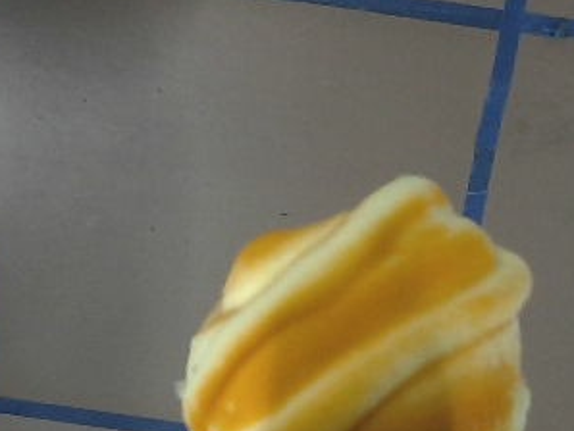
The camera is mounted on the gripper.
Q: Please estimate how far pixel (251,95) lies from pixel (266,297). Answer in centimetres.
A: The estimated distance from pixel (266,297) to pixel (251,95) is 29.1 cm.
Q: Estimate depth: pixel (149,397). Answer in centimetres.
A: In this image, the depth of pixel (149,397) is roughly 48.0 cm.
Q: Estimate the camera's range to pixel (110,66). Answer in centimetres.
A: The camera is separated from pixel (110,66) by 43.1 cm.
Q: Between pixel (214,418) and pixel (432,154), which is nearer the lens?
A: Of pixel (432,154) and pixel (214,418), the one in front from the camera's view is pixel (214,418).
